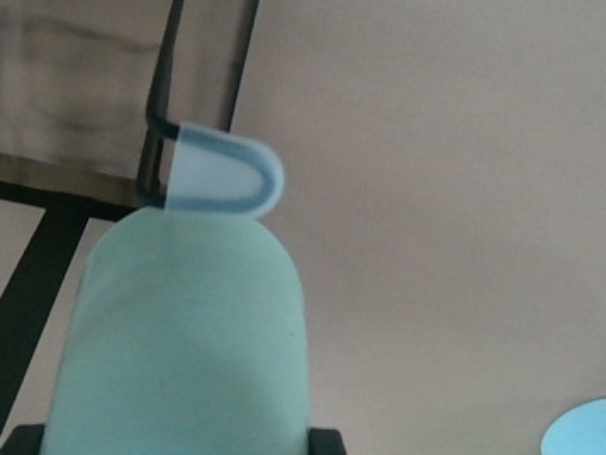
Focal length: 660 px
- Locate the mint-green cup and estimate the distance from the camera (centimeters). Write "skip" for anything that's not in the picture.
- (173, 421), 12cm
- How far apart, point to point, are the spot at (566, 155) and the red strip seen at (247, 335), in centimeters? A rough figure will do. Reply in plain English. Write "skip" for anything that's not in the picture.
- skip
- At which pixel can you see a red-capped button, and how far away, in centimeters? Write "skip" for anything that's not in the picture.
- skip
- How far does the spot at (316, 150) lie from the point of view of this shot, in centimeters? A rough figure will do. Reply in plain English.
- Looks like 30cm.
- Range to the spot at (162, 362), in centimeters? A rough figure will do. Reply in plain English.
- 14cm.
